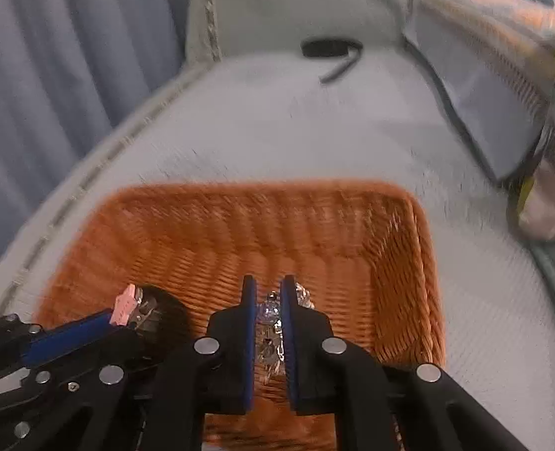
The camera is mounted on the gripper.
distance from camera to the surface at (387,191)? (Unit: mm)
222mm.
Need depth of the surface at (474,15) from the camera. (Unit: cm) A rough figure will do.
38cm.
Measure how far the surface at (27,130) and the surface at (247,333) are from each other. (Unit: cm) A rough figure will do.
70cm.
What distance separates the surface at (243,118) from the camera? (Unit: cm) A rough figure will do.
50cm.
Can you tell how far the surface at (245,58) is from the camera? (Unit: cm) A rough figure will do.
85cm.
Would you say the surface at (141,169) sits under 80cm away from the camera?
Yes.
